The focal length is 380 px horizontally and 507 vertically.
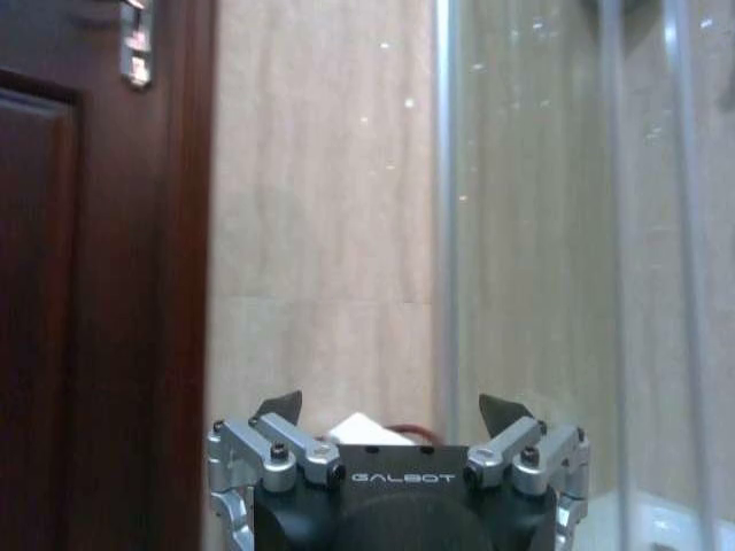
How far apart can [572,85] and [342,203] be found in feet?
1.490

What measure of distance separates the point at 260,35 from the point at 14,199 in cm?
44.9

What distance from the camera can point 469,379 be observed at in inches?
33.08

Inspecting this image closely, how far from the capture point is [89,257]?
0.635 meters

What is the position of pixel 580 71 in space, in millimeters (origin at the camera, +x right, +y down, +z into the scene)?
(364, -275, 649)

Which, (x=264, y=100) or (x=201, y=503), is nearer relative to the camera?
(x=201, y=503)

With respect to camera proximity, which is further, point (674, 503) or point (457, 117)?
point (457, 117)

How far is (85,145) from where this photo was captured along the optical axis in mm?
639

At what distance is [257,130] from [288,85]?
0.322 feet

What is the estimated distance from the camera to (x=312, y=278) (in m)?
0.730

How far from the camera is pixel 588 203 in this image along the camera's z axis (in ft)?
2.061

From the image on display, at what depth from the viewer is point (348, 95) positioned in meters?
0.794

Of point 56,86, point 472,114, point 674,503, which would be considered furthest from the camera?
point 472,114

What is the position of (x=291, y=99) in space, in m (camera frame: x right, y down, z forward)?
(-0.158, -0.266, 0.728)

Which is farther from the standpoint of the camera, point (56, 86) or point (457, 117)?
point (457, 117)

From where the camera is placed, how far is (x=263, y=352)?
67.6cm

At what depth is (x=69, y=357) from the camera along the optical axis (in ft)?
2.029

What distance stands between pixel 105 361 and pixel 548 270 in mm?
798

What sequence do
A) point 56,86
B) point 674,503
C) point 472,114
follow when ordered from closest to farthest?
point 674,503 < point 56,86 < point 472,114

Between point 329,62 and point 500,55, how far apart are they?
372mm

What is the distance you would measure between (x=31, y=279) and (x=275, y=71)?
48.4cm

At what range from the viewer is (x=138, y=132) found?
0.678 meters

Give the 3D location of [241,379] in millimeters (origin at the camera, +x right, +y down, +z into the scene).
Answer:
(-229, 129, 655)
